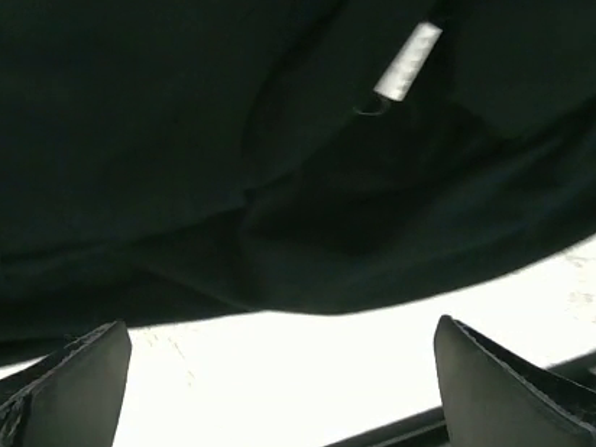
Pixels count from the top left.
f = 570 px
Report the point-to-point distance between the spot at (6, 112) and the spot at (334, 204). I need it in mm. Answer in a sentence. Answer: Measured in 3D, the distance from the spot at (6, 112) to the spot at (334, 204) is 144 mm.
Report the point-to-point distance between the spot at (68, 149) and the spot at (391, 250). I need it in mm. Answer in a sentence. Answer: Measured in 3D, the distance from the spot at (68, 149) to the spot at (391, 250) is 145 mm.
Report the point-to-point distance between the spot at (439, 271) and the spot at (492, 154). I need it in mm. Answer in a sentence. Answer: Measured in 3D, the distance from the spot at (439, 271) to the spot at (492, 154) is 73 mm.
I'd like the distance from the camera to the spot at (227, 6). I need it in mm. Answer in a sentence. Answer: Looking through the camera, the spot at (227, 6) is about 239 mm away.
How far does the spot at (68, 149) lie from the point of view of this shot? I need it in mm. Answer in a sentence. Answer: The distance between the camera and the spot at (68, 149) comes out to 228 mm.
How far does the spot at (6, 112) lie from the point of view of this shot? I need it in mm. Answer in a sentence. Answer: Relative to the camera, the spot at (6, 112) sits at a depth of 220 mm.
